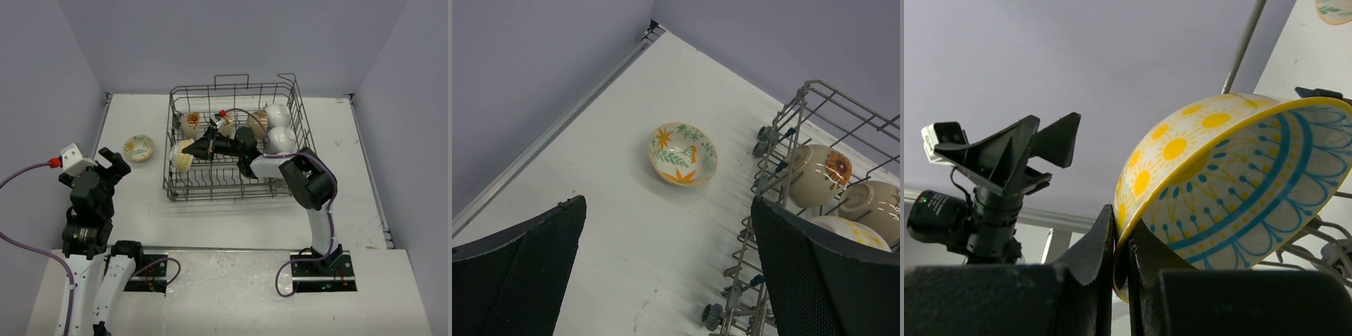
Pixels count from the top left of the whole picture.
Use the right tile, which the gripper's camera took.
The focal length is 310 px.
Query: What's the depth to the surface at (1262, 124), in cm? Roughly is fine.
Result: I'd estimate 15 centimetres.
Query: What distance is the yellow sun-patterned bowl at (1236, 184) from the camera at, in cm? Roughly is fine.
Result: Roughly 18 centimetres.
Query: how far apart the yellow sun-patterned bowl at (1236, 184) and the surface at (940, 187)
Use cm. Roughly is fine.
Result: 85 centimetres or so.
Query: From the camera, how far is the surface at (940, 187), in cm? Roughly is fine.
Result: Close to 81 centimetres.
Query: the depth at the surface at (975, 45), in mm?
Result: Roughly 555 millimetres from the viewpoint.
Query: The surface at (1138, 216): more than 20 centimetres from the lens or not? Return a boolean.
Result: false
